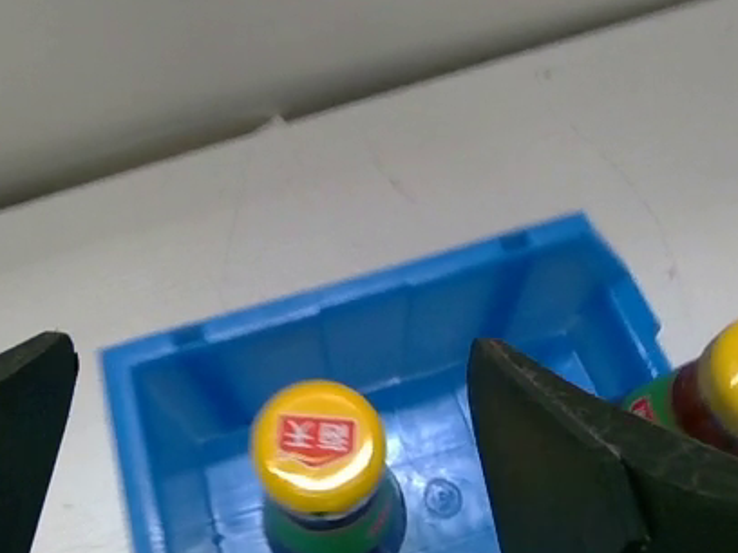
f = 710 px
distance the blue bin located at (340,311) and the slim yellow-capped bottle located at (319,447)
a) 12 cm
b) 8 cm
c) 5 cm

a

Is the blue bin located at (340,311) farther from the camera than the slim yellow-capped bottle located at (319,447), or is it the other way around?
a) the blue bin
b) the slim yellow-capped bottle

a

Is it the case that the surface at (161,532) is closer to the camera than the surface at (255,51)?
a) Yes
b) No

a

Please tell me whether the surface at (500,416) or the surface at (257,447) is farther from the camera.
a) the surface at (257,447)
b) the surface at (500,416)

a

